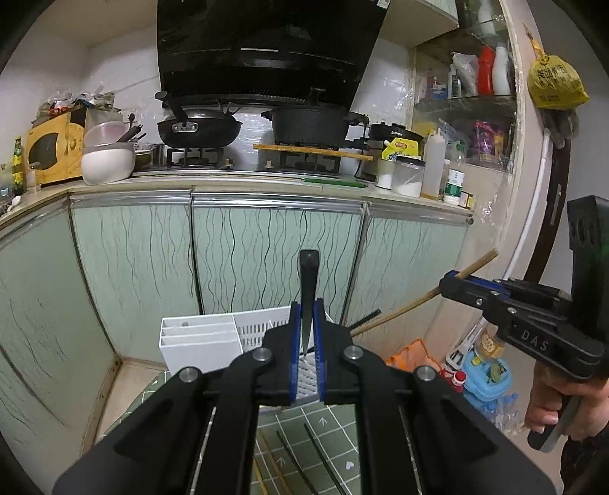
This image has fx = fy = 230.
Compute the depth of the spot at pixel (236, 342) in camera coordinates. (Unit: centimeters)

26.4 cm

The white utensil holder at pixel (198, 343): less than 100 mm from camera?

nope

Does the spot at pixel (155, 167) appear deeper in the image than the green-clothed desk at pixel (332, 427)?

yep

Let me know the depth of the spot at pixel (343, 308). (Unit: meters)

0.726 m

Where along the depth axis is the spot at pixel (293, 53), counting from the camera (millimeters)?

685 mm

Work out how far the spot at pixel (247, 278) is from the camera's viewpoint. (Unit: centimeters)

63.2 cm

